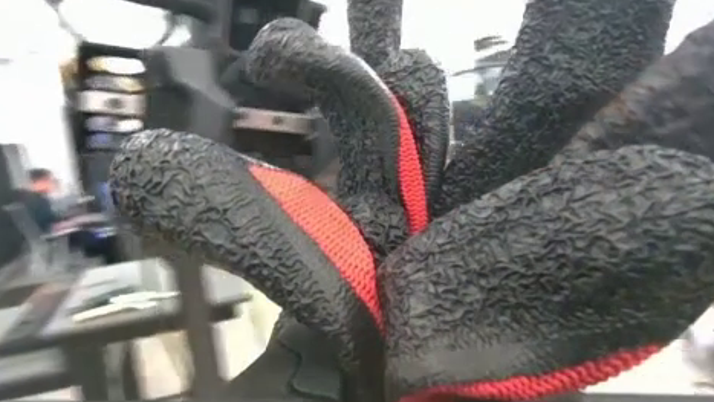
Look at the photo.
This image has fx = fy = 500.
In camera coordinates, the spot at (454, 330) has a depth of 66 millimetres.
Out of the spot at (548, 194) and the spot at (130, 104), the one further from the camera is the spot at (130, 104).
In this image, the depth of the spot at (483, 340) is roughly 64 millimetres.
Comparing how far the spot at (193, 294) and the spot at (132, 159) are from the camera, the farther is the spot at (193, 294).
